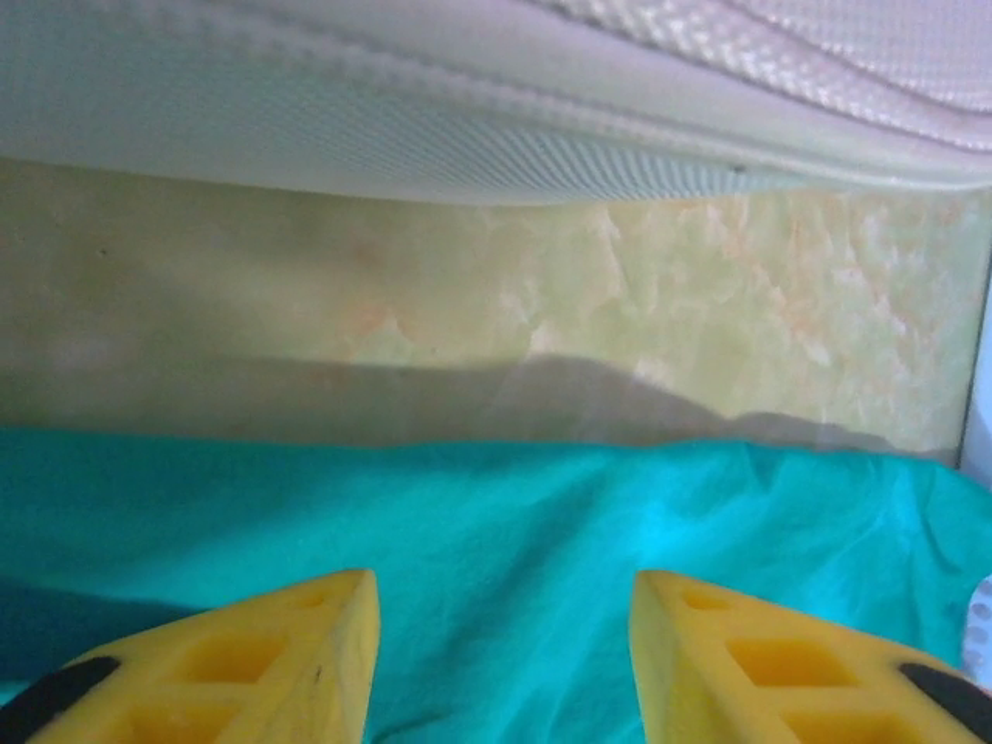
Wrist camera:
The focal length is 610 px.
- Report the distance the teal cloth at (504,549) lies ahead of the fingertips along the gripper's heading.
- Approximately 3.1 cm.
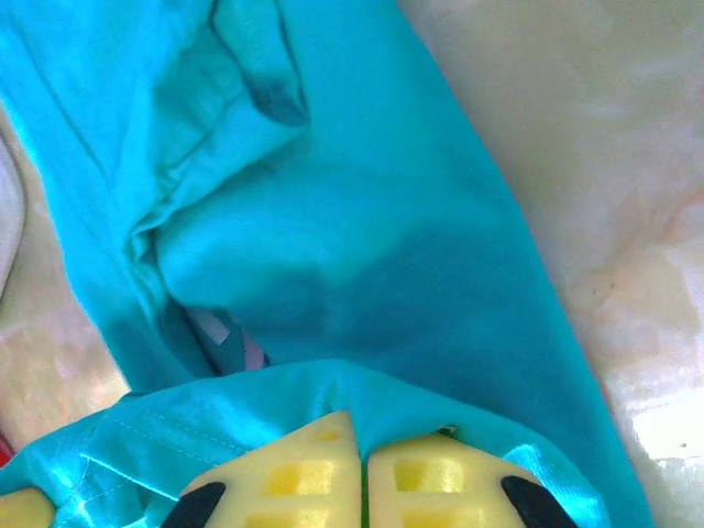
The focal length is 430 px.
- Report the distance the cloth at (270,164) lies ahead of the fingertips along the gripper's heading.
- Approximately 7.0 cm.
